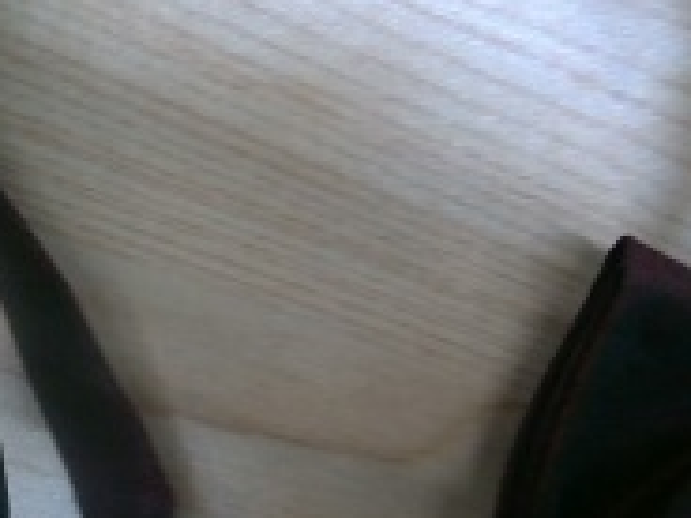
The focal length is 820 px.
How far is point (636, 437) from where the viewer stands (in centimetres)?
8.8

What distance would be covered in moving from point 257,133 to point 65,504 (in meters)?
0.055

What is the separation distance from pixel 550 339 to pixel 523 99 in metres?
0.031

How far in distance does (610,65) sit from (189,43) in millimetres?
50

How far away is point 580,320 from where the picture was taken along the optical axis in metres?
0.099

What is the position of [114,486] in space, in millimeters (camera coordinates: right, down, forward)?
(-30, 30, 105)

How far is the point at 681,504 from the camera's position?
0.085m

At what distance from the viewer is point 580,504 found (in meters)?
0.090

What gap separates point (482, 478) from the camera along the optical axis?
0.357 ft

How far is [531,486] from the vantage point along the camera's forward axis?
0.298 feet

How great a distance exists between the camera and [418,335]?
105 mm

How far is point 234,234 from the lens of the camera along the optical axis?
10.1 cm

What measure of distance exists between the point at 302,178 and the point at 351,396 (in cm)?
2.9

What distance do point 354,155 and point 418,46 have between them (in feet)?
0.048

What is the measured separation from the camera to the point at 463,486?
0.109 meters

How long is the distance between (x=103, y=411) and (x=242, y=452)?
0.061 ft

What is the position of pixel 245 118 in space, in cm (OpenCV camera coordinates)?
(-1.2, -1.7, 9.9)

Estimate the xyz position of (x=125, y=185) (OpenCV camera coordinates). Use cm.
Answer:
(-2.7, -0.9, 10.0)
